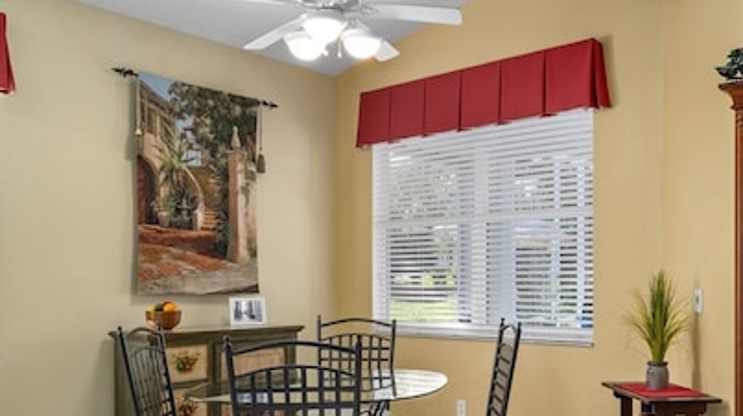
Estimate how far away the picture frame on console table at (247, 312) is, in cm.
482.4
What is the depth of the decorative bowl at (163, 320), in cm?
418.8
